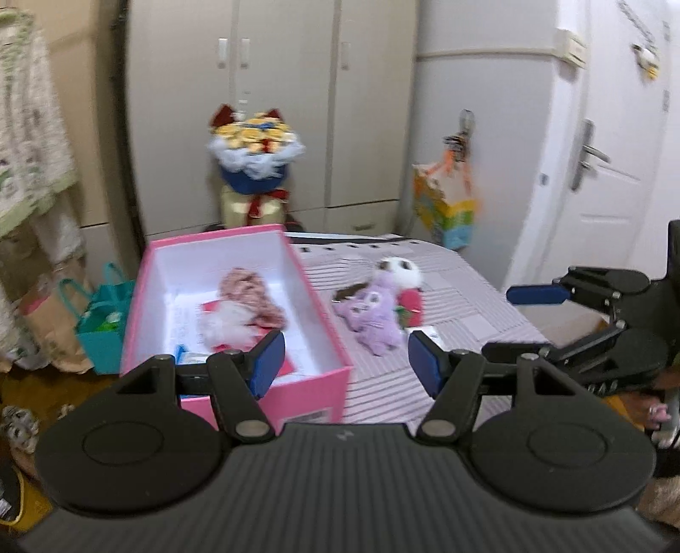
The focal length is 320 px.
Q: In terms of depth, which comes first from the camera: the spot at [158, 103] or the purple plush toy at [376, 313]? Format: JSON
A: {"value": "purple plush toy at [376, 313]"}
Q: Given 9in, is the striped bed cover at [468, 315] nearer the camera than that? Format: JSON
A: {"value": false}
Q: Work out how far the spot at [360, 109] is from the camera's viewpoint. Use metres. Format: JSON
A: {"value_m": 1.099}
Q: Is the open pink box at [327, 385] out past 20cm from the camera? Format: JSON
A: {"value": true}
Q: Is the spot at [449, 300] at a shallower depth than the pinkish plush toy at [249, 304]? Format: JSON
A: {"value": false}
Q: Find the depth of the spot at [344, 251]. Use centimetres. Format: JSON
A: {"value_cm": 65.9}
